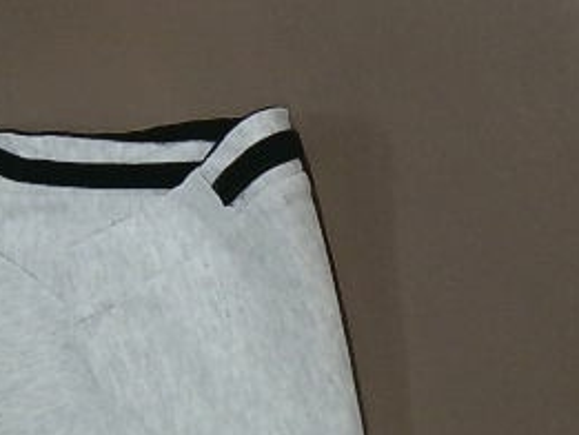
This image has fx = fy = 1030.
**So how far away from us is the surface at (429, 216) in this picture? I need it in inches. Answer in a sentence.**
The surface at (429, 216) appears at a camera distance of 15.5in.

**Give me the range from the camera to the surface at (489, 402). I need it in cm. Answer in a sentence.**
The surface at (489, 402) sits 36.6cm from the camera.

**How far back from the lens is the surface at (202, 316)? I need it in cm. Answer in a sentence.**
The surface at (202, 316) has a depth from the camera of 43.1cm.

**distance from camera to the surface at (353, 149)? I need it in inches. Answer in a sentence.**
The distance between the lens and the surface at (353, 149) is 16.5in.

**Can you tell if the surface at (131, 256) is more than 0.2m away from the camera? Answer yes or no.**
Yes

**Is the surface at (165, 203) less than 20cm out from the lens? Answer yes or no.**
No

